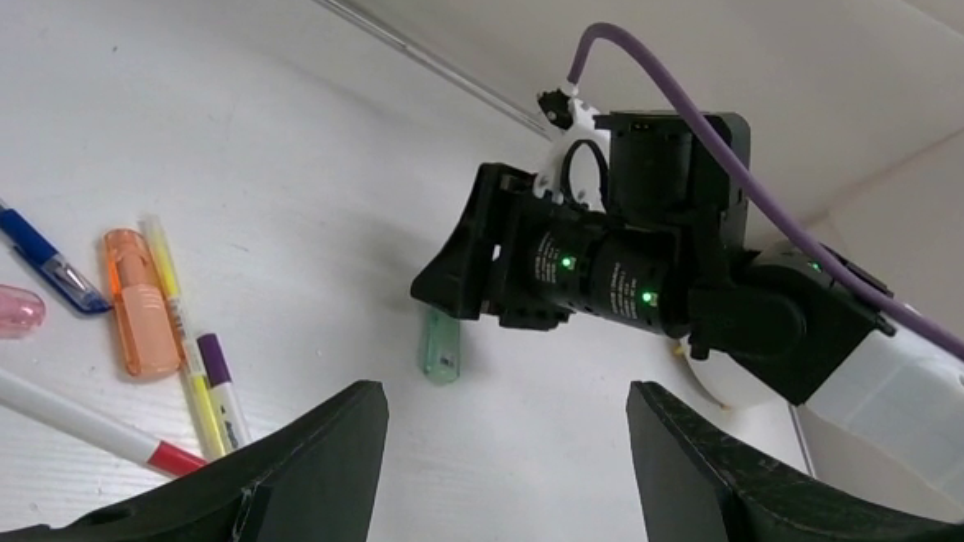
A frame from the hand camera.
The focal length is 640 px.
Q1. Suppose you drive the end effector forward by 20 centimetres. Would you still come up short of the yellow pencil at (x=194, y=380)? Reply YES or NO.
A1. NO

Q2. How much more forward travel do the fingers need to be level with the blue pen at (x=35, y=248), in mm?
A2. 145 millimetres from the fingertips.

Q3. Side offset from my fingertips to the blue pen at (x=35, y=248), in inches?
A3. 9.3 inches to the left, more or less.

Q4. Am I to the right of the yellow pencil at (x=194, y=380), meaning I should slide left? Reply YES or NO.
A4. YES

